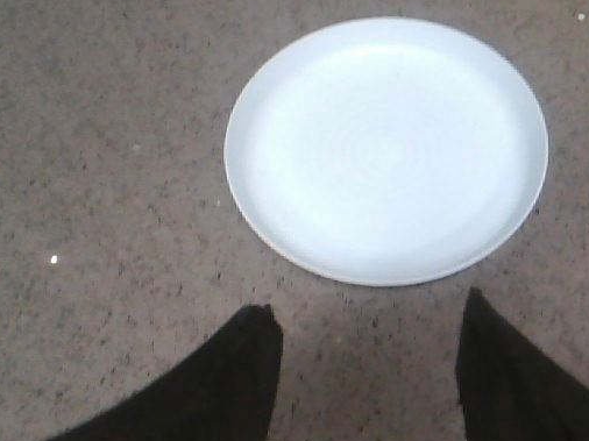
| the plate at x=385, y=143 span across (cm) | 18 |
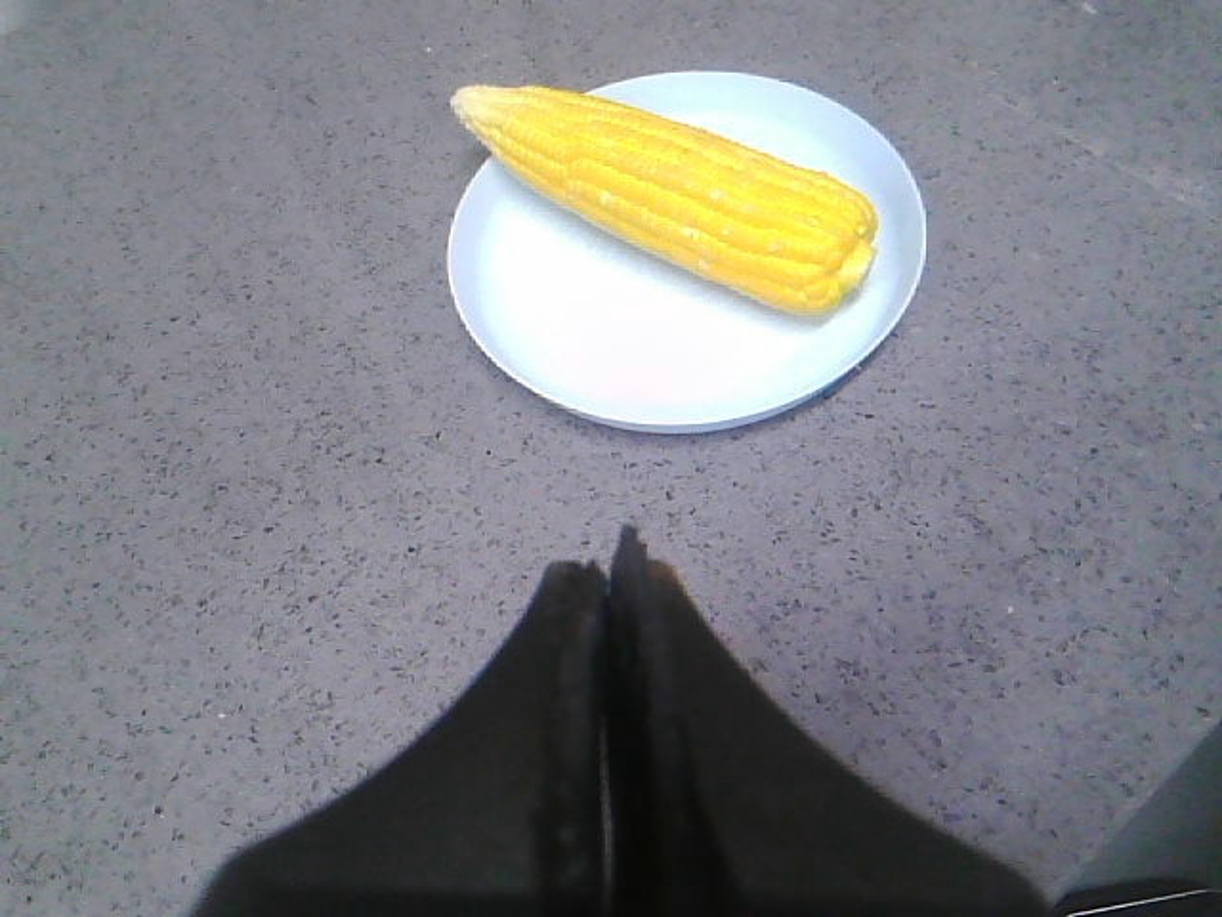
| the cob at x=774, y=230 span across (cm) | 5 |
